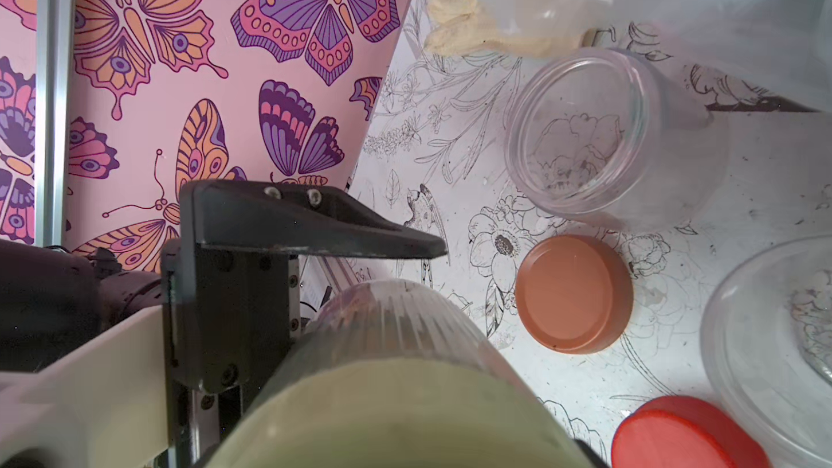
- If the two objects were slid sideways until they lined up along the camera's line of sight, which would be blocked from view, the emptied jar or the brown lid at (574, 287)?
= the brown lid
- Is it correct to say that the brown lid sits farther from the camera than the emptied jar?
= yes
